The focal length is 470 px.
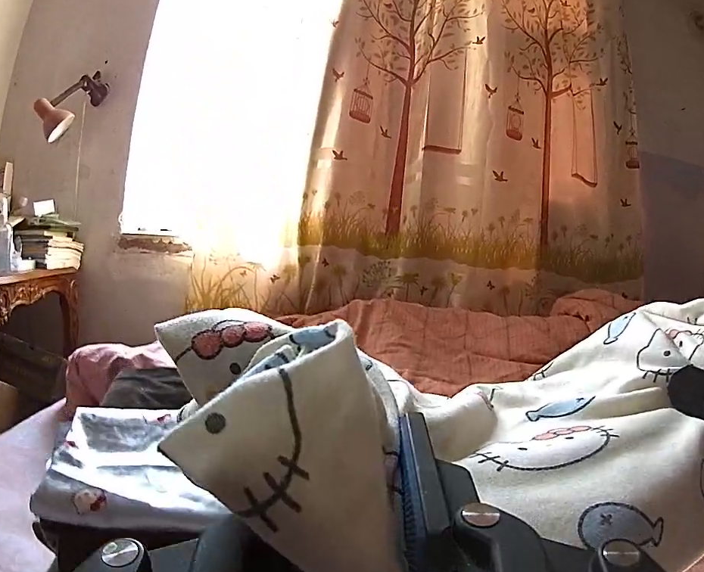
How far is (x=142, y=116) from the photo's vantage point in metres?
1.412

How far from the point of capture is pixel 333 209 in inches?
53.95

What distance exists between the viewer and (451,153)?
135.7 cm

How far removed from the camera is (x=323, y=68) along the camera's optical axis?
131.5 cm

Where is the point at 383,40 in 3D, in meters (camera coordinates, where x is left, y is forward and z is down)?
(-0.100, 1.399, -0.822)

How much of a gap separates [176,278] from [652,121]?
5.893ft

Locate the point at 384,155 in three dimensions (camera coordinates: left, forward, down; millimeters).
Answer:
(-103, 1434, -415)

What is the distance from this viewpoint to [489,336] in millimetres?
1045

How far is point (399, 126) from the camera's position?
1449 mm

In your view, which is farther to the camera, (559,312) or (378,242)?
(378,242)

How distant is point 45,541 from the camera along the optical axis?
0.298 meters

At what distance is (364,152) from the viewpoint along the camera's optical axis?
4.578 ft

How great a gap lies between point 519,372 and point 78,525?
796 mm

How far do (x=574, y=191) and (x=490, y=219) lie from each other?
35.4cm

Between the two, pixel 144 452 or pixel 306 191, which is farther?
pixel 306 191

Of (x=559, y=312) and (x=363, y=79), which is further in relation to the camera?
(x=363, y=79)

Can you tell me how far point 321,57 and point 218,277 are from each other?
746 mm
